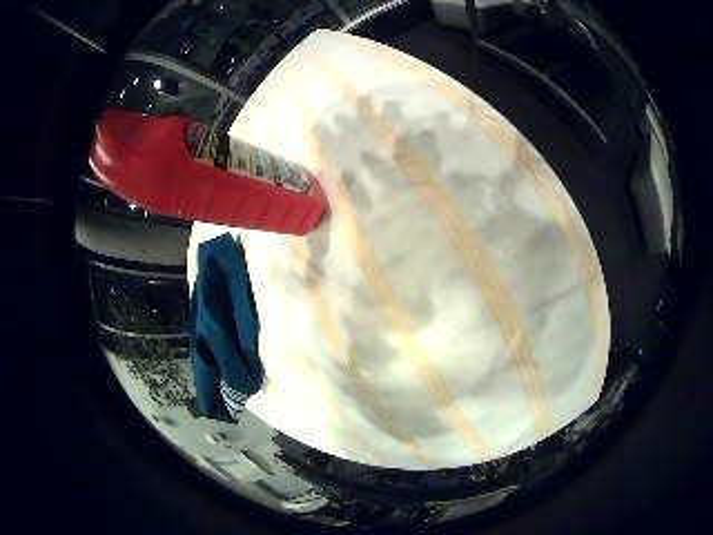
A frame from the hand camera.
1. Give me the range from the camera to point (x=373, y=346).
It's roughly 4.4 inches from the lens.
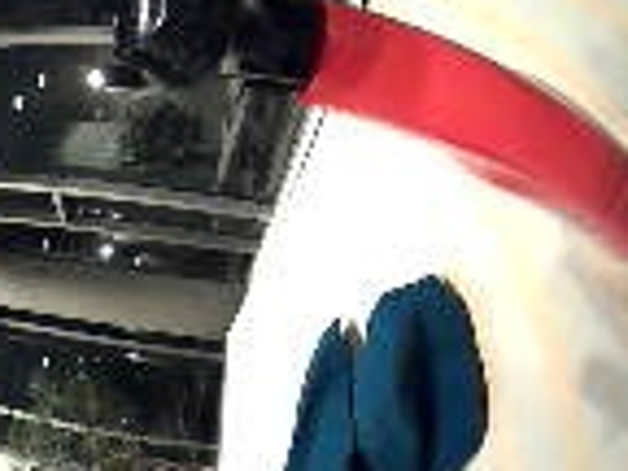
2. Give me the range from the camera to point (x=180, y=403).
It's roughly 125.4 inches from the lens.
